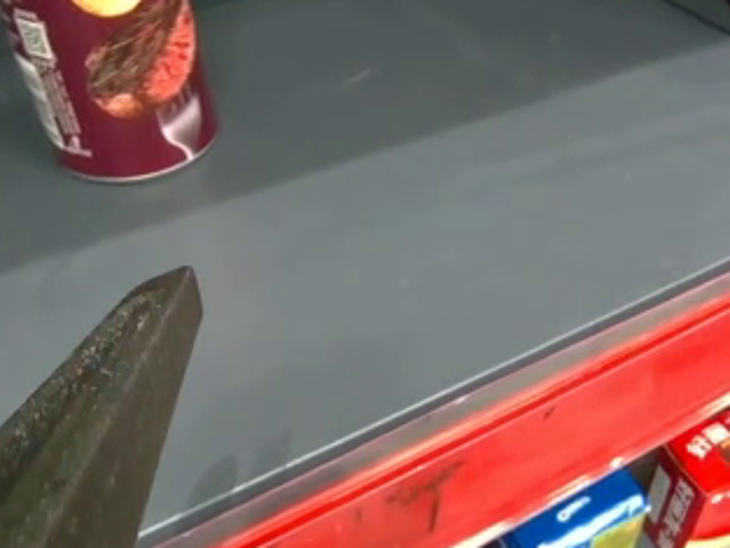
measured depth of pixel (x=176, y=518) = 184 millimeters
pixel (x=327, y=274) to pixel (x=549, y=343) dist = 77 millimeters
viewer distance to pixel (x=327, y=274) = 258 millimeters
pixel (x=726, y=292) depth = 246 millimeters
